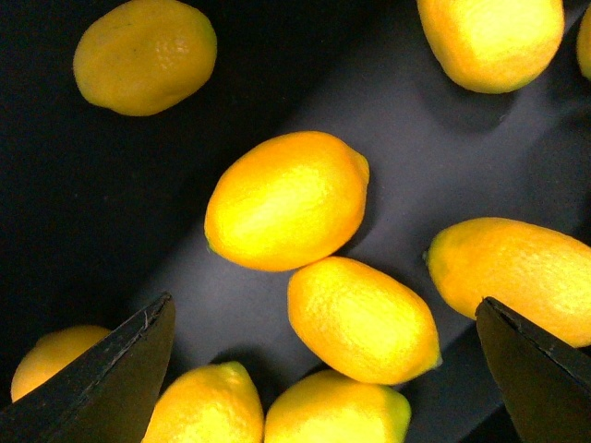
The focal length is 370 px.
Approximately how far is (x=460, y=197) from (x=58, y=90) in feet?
0.875

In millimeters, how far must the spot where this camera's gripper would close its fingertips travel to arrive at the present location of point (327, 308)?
71

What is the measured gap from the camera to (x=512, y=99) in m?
0.196

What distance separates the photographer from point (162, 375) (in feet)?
0.300

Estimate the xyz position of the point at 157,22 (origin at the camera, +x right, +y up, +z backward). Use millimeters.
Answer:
(-70, 104, -185)

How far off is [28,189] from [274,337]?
197mm

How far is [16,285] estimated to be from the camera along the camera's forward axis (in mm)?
250

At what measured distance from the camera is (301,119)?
0.714 feet

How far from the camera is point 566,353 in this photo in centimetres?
7.6

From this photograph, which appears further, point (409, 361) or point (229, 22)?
point (229, 22)

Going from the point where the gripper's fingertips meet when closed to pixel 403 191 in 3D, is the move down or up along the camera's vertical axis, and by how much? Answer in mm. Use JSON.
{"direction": "up", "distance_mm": 42}

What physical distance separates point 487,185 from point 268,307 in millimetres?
141

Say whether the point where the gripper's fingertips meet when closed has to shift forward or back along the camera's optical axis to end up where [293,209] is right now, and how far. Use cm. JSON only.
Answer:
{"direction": "forward", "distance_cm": 5.9}

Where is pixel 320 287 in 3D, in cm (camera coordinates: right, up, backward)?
(1.2, -2.9, -17.3)

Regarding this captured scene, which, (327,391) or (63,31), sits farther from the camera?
(63,31)

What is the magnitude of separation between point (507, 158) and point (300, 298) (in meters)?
0.134

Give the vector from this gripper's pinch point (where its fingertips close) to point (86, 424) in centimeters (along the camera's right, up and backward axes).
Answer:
(-4.4, -1.2, 3.7)

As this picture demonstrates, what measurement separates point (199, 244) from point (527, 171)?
19.0 centimetres

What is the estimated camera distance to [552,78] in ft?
0.633

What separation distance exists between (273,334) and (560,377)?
163 mm

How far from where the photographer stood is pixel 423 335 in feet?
0.545

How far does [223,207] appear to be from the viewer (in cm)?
16.7

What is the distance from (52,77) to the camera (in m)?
0.249

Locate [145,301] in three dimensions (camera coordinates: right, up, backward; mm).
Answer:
(-96, -48, -233)
